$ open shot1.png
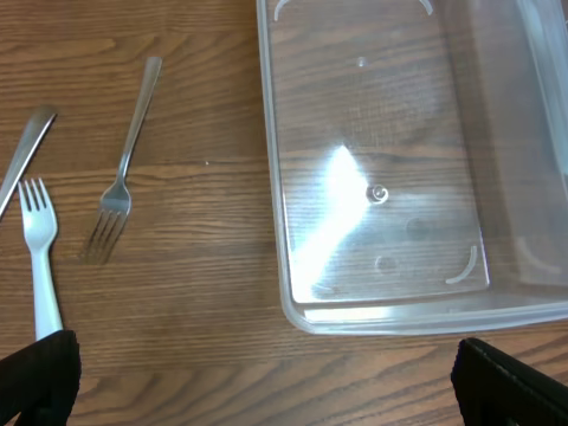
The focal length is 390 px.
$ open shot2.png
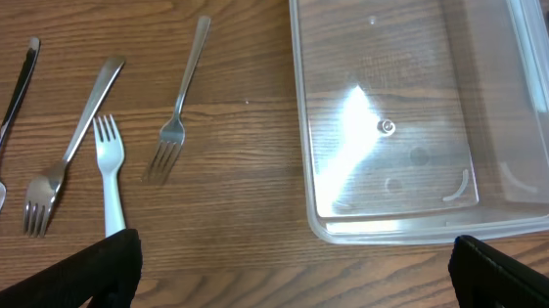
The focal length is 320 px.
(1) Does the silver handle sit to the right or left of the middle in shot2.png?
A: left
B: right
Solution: A
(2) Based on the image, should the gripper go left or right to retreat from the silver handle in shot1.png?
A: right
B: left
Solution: A
